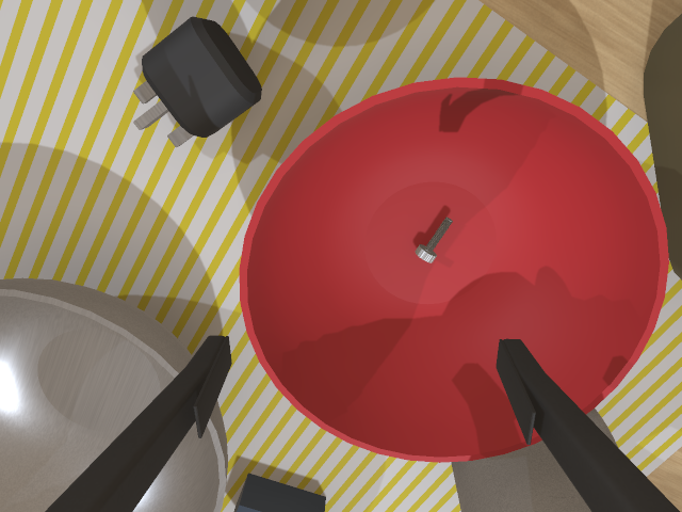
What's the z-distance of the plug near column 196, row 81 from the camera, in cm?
Estimated at 18.6 centimeters.
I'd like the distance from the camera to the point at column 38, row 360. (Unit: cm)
Around 27.6 centimeters.
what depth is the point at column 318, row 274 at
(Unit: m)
Roughly 0.236 meters from the viewpoint.
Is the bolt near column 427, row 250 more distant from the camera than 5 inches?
yes
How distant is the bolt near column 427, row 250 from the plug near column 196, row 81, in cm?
Approximately 12.2 centimeters.
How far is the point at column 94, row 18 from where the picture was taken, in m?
Around 0.213 meters.
